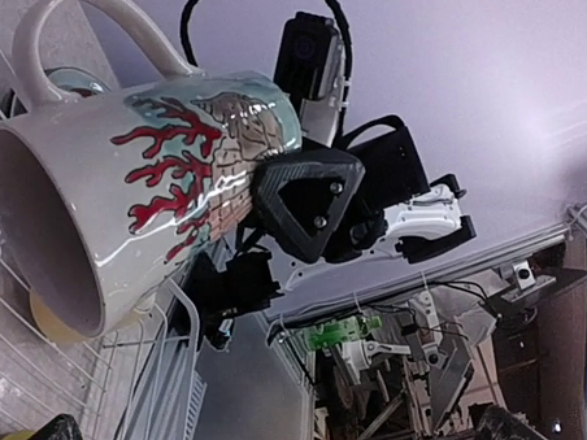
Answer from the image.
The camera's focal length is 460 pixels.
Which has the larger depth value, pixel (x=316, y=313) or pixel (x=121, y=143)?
Pixel (x=316, y=313)
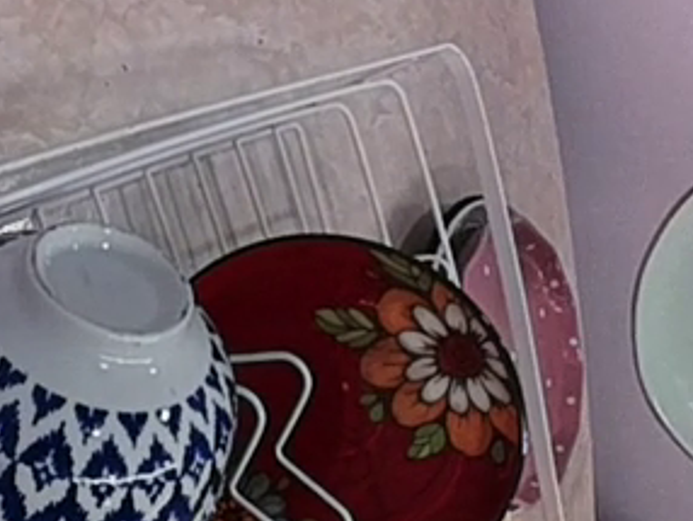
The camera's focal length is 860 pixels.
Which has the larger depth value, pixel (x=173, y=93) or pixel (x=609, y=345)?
Pixel (x=609, y=345)
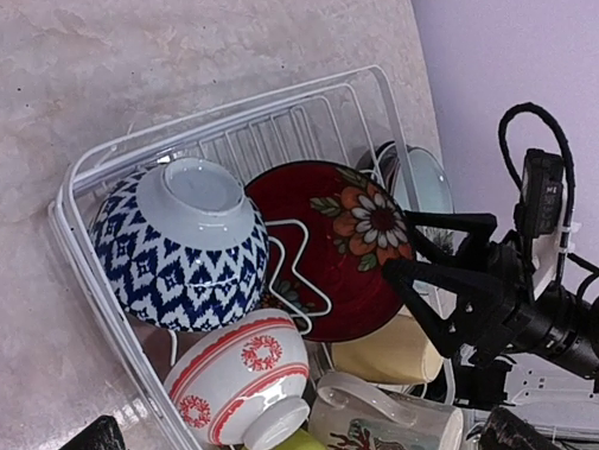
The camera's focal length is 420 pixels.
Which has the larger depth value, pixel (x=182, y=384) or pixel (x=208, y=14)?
Pixel (x=208, y=14)
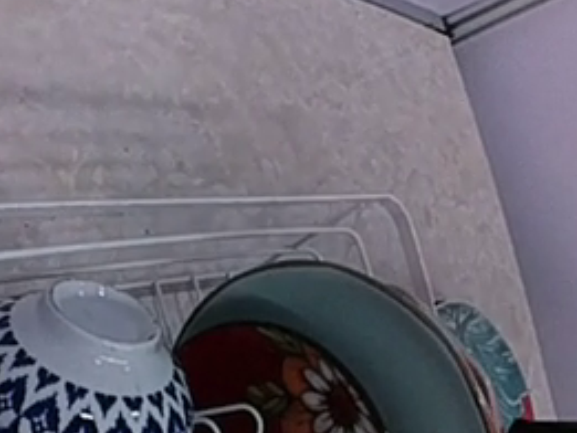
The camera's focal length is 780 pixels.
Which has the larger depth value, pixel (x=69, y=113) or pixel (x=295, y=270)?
Pixel (x=69, y=113)
